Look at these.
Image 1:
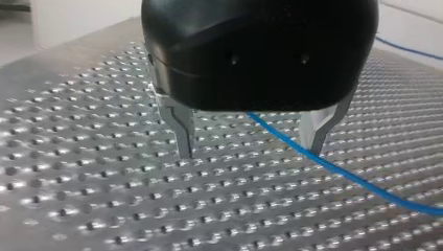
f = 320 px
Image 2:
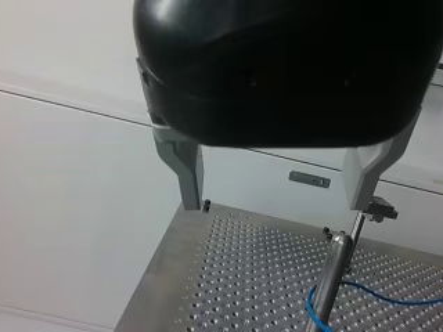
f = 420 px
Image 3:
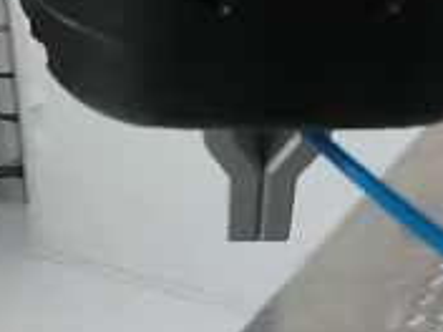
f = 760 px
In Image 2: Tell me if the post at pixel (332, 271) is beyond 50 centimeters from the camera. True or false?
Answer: False
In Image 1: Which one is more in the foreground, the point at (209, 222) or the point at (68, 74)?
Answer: The point at (209, 222)
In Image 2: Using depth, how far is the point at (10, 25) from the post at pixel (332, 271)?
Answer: 122.2 centimeters
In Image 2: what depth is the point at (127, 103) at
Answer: 121.9 centimeters
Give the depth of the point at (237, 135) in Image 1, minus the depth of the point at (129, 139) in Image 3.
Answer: -125.4 centimeters
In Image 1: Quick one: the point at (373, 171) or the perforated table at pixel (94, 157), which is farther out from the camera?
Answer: The point at (373, 171)
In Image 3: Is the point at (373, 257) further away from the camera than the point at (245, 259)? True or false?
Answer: False
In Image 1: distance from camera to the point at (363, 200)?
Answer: 28.0 centimeters
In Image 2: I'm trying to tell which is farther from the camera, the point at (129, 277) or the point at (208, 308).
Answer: The point at (129, 277)
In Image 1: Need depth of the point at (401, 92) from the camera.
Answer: 51.3 centimeters
